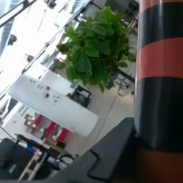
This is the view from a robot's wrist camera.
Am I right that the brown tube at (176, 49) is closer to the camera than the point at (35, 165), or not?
Yes
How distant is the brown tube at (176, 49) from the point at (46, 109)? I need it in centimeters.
493.4 cm
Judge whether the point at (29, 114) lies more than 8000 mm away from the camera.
No
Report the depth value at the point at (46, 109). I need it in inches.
194.5 in
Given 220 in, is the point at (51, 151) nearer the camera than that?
Yes
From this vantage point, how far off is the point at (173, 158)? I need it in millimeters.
80 mm
